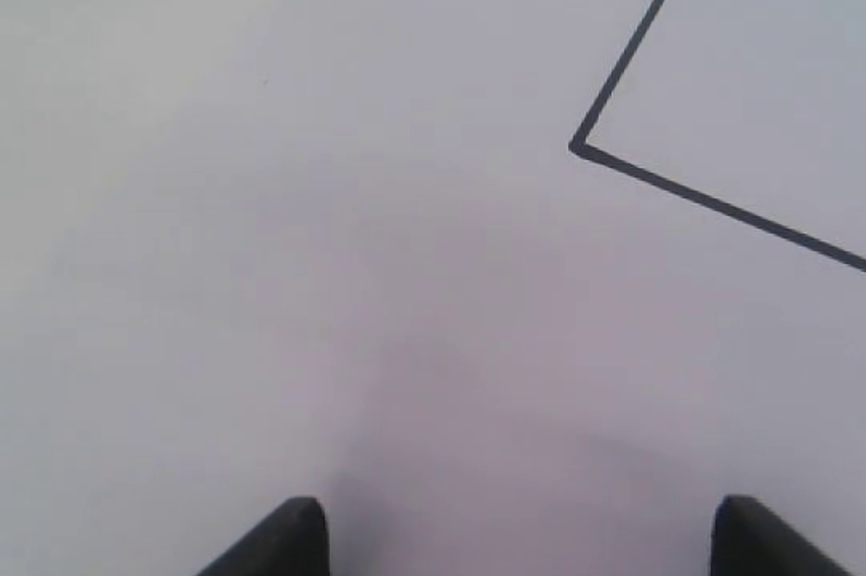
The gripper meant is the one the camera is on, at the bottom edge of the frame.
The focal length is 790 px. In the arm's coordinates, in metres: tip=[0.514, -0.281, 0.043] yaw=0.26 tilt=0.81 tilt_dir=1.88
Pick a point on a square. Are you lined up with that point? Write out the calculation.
Square: at (837, 124)
Where the gripper would land if lowered straight down: (523, 567)
Error right in the image ≈ 0.069 m
Error up in the image ≈ 0.096 m
Image right, in the arm's axes = (cos(yaw), sin(yaw)) = (cos(0.26), sin(0.26)) = (0.966, 0.257)
Image up, in the arm's axes = (-sin(yaw), cos(yaw)) = (-0.257, 0.966)
Move = error right × image right + error up × image up = 0.069 × (0.966, 0.257) + 0.096 × (-0.257, 0.966) = (0.042, 0.110) m
Goal = tip + move = (0.514, -0.281) + (0.042, 0.110) = (0.556, -0.171) m
Length of the move = √(0.042² + 0.110²) = 0.118 m
Lined up (within 0.02 m)? 0.118 ≥ 0.02, so no
